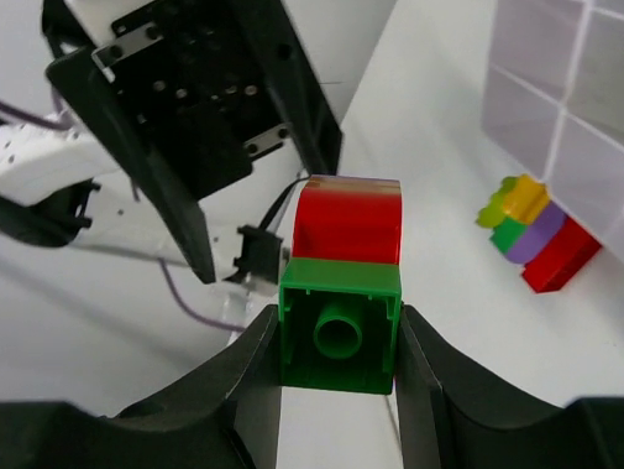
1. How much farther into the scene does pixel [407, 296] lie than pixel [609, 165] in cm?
Looks like 26.0 centimeters.
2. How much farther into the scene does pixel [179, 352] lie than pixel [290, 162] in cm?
Looks like 35.3 centimeters.
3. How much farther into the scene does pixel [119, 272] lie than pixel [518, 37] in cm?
Looks like 82.9 centimeters.
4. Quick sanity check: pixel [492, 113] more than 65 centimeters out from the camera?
No
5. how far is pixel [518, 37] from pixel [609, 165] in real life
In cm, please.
Around 11.1 centimeters, point to point.
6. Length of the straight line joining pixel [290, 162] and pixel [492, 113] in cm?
About 68.9 centimeters.
